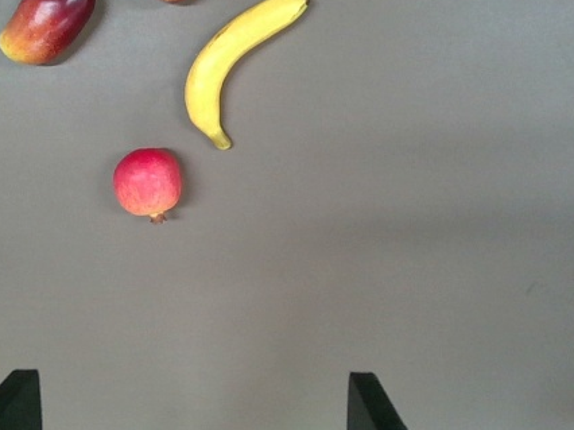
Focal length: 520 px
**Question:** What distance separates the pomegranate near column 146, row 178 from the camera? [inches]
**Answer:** 22.6 inches

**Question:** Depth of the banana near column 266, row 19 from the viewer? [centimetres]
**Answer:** 55.4 centimetres

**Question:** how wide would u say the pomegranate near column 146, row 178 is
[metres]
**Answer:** 0.077 metres

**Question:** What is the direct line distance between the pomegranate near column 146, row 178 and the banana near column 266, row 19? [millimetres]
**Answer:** 214 millimetres

